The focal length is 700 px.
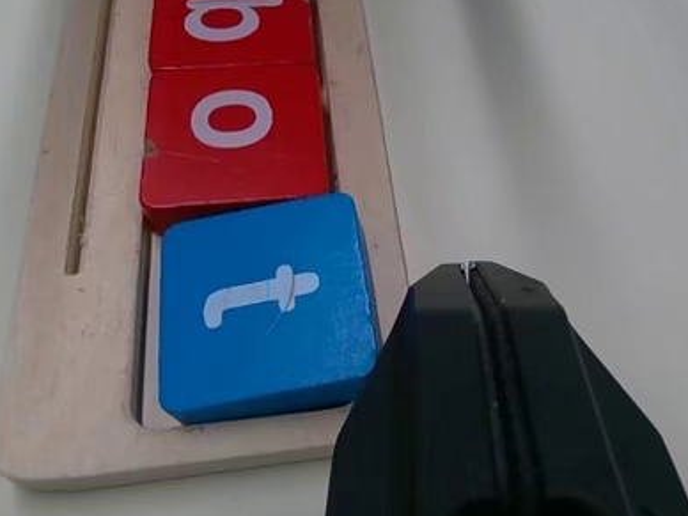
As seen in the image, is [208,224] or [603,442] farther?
[208,224]

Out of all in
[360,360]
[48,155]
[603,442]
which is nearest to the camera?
[603,442]

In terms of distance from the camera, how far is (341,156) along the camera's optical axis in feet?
0.419

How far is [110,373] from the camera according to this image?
0.354 feet

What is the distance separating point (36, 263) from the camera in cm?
12.0

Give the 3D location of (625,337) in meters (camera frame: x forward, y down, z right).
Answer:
(0.122, 0.014, 0.050)

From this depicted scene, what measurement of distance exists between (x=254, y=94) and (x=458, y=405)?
0.261 ft

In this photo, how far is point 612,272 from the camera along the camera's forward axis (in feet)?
0.418

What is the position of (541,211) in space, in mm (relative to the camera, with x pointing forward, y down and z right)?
(132, -9, 38)

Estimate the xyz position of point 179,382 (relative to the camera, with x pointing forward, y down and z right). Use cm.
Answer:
(10.2, 1.7, -2.3)

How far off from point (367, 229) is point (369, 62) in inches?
1.71

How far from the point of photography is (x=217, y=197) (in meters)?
0.114

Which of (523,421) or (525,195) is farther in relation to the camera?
(525,195)

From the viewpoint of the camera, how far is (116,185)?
126 millimetres

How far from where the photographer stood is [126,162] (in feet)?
0.421

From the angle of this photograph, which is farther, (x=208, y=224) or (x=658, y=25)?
(x=658, y=25)

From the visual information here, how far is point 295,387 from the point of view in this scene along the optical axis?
9.6 cm

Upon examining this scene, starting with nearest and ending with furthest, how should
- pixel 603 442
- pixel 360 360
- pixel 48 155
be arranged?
pixel 603 442 < pixel 360 360 < pixel 48 155

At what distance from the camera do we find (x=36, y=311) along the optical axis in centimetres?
11.5

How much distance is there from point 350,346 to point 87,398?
4.1 centimetres

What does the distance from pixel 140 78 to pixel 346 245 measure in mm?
62

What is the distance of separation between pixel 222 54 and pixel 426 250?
0.175 ft
